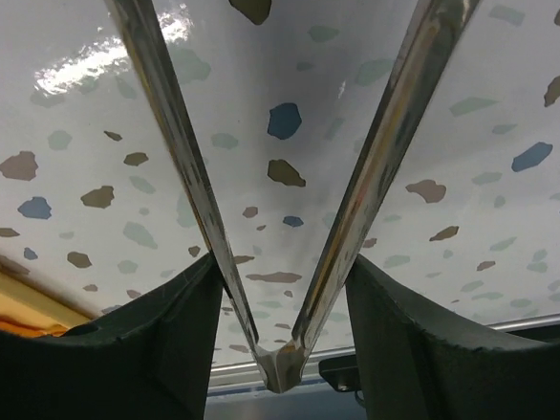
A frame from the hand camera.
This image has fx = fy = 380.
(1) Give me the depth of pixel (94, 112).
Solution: 13 centimeters
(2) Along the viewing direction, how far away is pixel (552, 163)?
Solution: 15 centimeters
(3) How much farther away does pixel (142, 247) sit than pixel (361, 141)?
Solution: 5 centimeters
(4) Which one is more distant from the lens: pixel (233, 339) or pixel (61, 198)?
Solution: pixel (233, 339)
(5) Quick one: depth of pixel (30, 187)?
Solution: 16 centimeters
